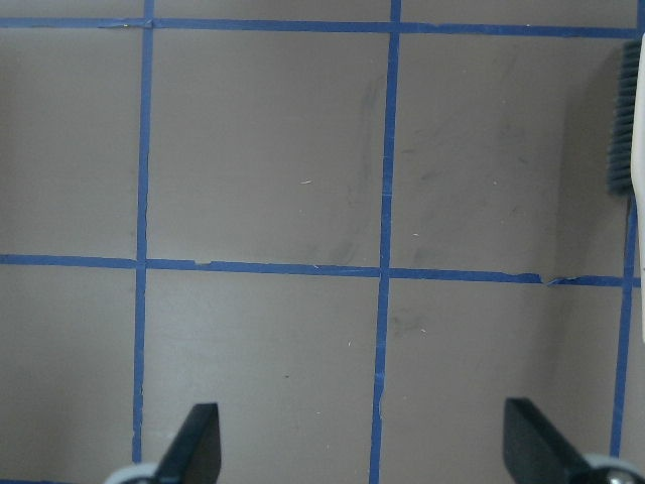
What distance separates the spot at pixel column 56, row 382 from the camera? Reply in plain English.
0.481 metres from the camera.
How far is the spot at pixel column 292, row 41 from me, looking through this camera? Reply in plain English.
It's 0.455 metres away.
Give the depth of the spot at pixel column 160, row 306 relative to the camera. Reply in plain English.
0.473 metres from the camera.
